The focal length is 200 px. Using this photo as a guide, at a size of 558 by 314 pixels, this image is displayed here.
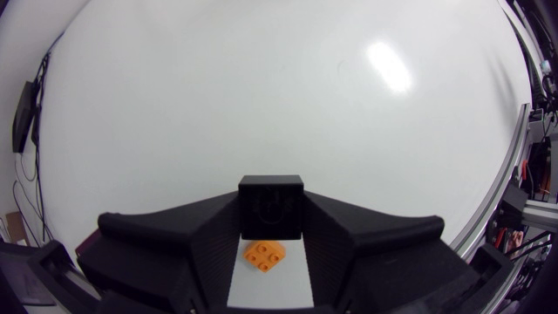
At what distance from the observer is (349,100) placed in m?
0.199

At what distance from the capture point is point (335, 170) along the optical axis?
0.640ft

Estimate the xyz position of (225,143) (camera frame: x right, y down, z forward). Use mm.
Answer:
(-47, 1, 203)

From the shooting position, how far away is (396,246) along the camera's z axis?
0.038 m

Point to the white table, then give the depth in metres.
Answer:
[261,104], 0.203 metres

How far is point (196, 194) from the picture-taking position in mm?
201

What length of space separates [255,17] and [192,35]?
8.5 cm

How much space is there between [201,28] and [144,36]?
101 millimetres

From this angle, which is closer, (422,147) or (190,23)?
(422,147)

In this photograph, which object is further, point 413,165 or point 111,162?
point 111,162

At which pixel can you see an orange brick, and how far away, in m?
(264, 255), 0.174 m

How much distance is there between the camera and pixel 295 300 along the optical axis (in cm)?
18.8

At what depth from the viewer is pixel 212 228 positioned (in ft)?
0.189

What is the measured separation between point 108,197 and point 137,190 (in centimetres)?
7.0

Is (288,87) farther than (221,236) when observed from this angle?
Yes

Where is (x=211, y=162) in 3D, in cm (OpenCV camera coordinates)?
(-6.3, 2.2, 20.2)

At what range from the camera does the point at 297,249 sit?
0.192 metres

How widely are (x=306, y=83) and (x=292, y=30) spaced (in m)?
0.071

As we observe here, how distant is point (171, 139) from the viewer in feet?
0.678
